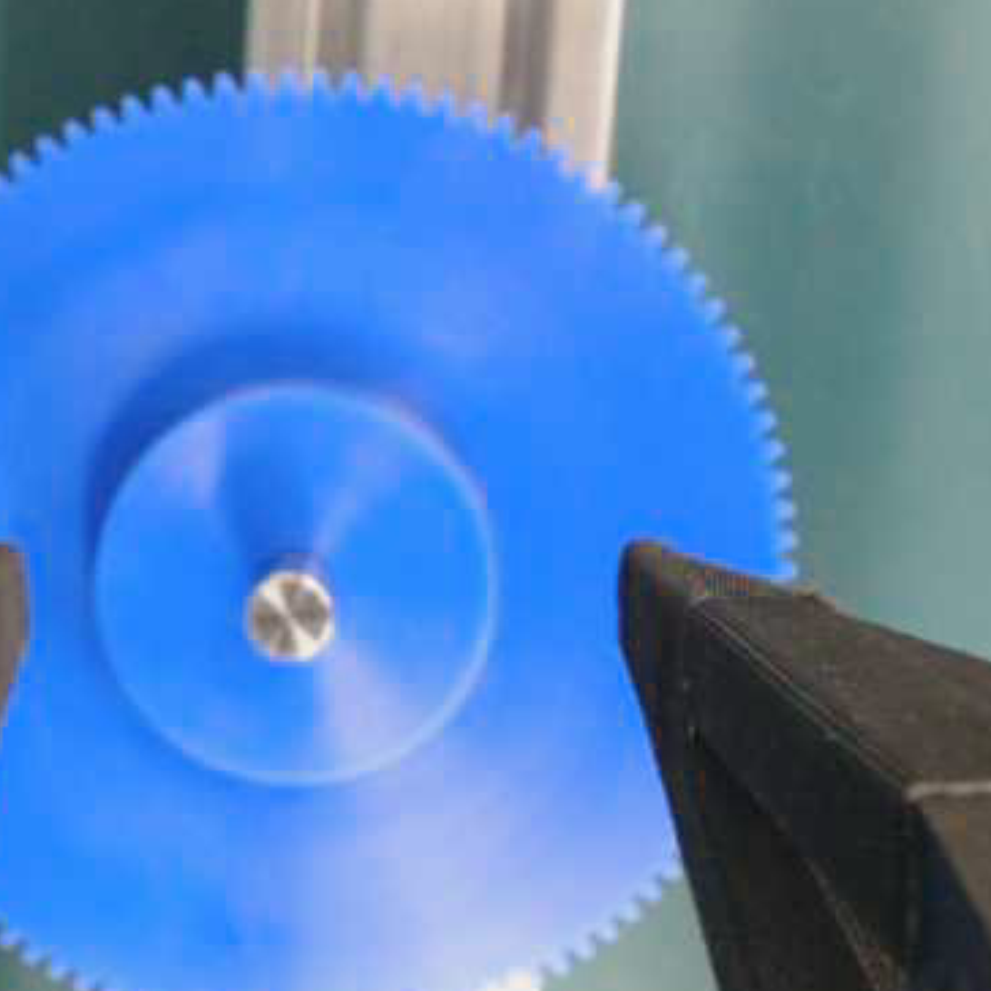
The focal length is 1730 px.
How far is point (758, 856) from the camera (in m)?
0.136
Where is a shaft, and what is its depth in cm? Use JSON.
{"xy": [287, 616], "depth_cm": 23.8}
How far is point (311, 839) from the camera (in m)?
0.253
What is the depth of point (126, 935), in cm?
25.5
